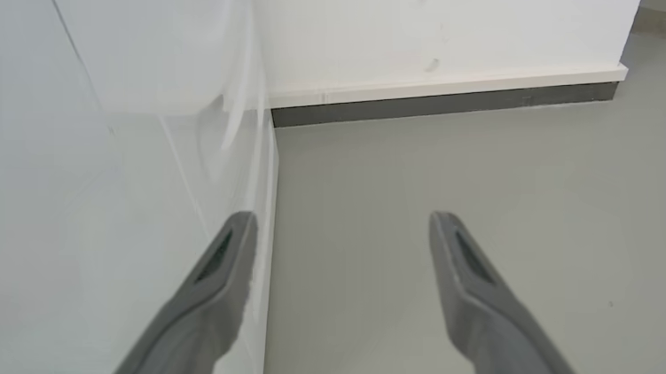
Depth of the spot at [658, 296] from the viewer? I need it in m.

0.546 m

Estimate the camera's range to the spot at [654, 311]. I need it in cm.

53.1 cm

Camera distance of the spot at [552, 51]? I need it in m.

0.818 m

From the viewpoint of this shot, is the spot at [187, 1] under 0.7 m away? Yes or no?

Yes

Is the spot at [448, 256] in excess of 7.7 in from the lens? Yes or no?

No

